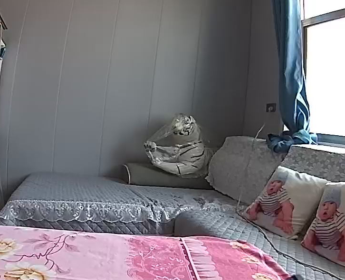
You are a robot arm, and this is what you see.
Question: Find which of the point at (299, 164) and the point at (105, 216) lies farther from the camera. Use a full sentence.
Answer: Comparing the point at (105, 216) and the point at (299, 164), the more distant object is the point at (299, 164).

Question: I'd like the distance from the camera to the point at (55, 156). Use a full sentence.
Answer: In camera coordinates, the point at (55, 156) has a depth of 2.29 m.

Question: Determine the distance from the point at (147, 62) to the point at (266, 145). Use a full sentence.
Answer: The actual distance between the point at (147, 62) and the point at (266, 145) is close to 1.24 m.

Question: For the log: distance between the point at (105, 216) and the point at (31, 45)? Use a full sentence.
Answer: The direct distance between the point at (105, 216) and the point at (31, 45) works out to 1.65 m.

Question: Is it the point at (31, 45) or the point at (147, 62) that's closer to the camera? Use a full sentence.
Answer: Of the point at (31, 45) and the point at (147, 62), the one in front from the camera's view is the point at (31, 45).

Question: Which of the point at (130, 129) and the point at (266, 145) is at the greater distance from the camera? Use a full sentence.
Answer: Comparing the point at (266, 145) and the point at (130, 129), the more distant object is the point at (130, 129).

